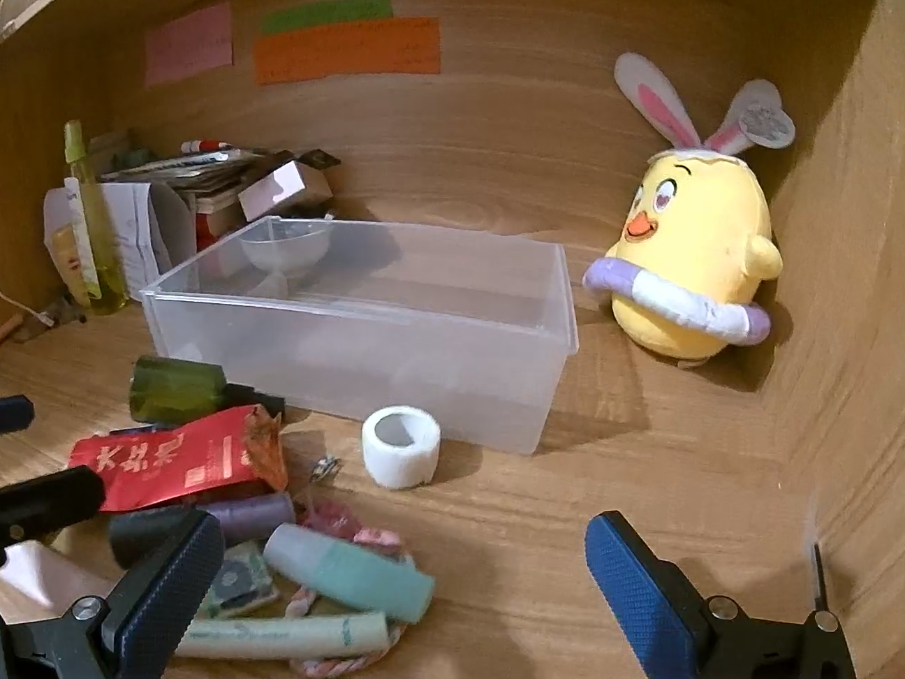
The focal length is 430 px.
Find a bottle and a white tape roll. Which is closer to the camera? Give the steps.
Bottle: at (101, 267), depth ≈ 36.0 cm
White tape roll: at (411, 427), depth ≈ 22.5 cm
Comparison: 22.5 < 36.0
Closer to the camera: white tape roll
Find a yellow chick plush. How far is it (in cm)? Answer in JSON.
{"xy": [687, 264], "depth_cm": 23.9}
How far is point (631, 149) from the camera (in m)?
0.322
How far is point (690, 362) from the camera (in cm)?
29.5
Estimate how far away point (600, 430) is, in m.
0.248
